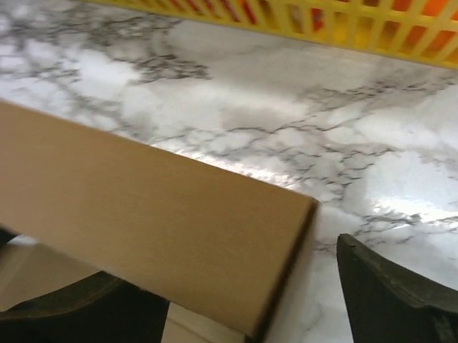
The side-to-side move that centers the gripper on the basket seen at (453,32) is 11 cm right.
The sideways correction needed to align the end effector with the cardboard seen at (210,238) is 1 cm left.
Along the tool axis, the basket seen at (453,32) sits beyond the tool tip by 10 cm.
